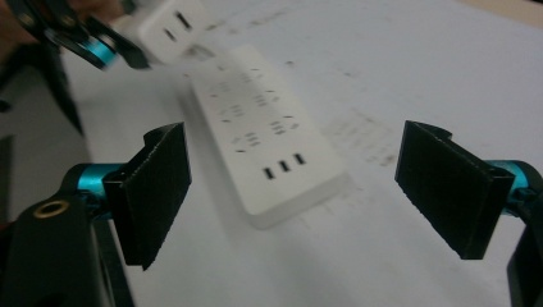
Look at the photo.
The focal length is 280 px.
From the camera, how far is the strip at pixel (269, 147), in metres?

0.238 m.

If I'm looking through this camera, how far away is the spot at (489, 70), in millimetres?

288 mm.

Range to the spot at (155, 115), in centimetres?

33.6 cm.

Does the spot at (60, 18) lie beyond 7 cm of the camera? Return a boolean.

True

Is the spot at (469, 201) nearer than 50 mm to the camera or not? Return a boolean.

False

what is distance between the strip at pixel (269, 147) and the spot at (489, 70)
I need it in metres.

0.249 m.

